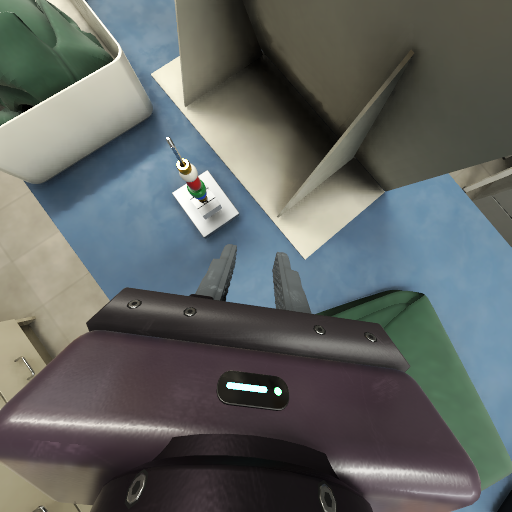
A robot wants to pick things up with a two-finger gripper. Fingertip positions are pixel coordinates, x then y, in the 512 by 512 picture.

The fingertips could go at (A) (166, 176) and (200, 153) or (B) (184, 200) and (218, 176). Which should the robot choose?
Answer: A

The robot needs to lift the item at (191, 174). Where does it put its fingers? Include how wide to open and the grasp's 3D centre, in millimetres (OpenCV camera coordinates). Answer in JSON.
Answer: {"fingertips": [[159, 172], [205, 158]], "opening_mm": 48, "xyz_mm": [-74, -91, 181]}

